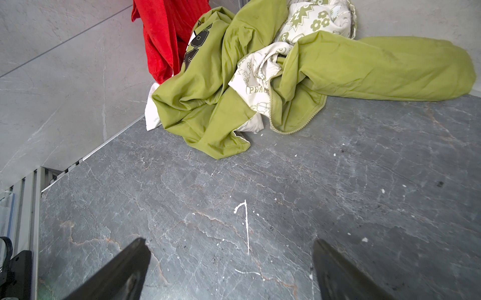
In gripper-forward terms, how far away is the red cloth at <169, 18> from the tips? -> Approx. 35.5 cm.
Give me the side offset to the olive-green garment at <383, 68>, measured from the fingertips. -> Right 23.5 cm.
For alignment with the red cloth at <169, 18>, how should the TCP move across and up or down in its own frame? -> Left 11.8 cm, up 15.7 cm.
